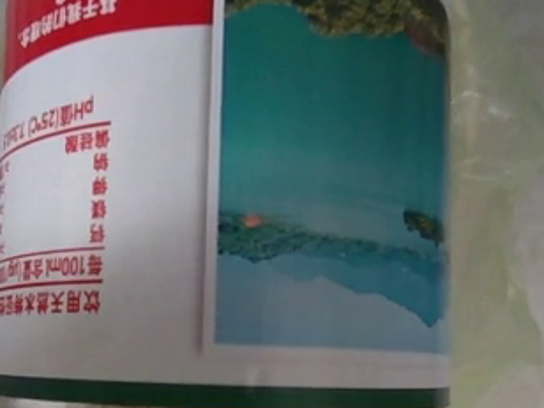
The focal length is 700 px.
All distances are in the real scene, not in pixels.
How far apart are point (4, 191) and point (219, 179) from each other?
0.029m

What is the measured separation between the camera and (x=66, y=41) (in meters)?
0.075

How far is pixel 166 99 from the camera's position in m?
0.070

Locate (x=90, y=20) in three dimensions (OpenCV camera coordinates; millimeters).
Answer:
(-19, -19, 74)

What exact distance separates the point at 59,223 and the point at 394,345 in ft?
0.122

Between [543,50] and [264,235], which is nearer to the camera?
[264,235]

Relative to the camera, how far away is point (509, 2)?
56.0 centimetres

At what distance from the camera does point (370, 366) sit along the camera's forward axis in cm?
7.1

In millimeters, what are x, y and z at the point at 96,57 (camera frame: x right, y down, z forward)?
(-18, -15, 73)

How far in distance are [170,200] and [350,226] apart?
1.8 centimetres

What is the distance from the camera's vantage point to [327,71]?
0.239 feet

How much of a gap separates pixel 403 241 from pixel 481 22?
13.1 cm

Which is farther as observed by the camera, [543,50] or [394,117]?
[543,50]

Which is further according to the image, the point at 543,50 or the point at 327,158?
the point at 543,50

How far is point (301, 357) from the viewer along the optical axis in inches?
2.63

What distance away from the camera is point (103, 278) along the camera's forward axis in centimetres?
6.7

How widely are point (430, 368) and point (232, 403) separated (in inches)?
1.01

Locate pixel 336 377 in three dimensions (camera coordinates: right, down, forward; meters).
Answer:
(0.006, 0.017, 0.068)

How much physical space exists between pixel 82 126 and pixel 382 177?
0.032 metres

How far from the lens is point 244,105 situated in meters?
0.070

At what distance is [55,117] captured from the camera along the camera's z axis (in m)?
0.074
